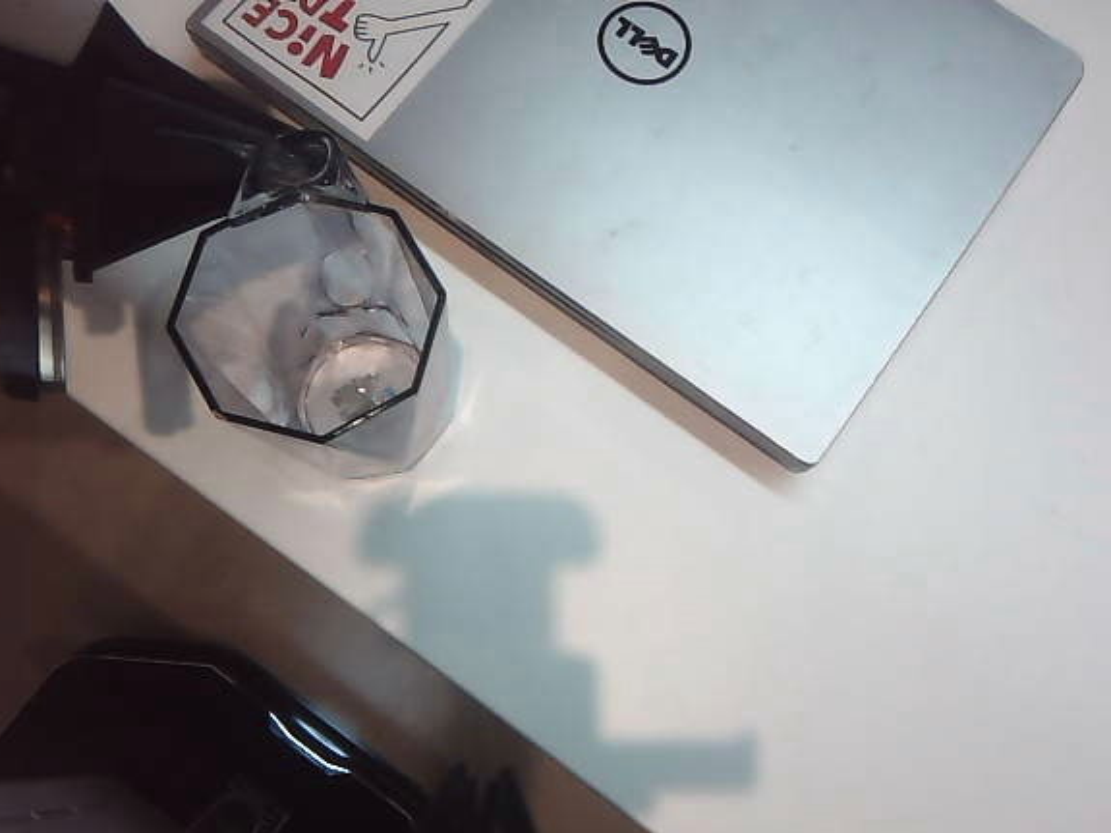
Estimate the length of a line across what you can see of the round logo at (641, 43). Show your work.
Real span ≈ 3.9 cm
Endpoints: (599, 43), (690, 43)
Span in the image = 690 − 599 = 91 px
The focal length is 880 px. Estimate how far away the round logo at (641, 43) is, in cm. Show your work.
Distance from the camera = focal length × real span / span in the image = 880 × 3.9 / 91 = 37.7 cm
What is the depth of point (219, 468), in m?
0.356
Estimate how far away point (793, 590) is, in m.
0.355
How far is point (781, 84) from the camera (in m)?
0.378
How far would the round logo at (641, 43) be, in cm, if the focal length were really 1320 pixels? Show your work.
Distance from the camera = focal length × real span / span in the image = 1320 × 3.9 / 91 = 56.6 cm
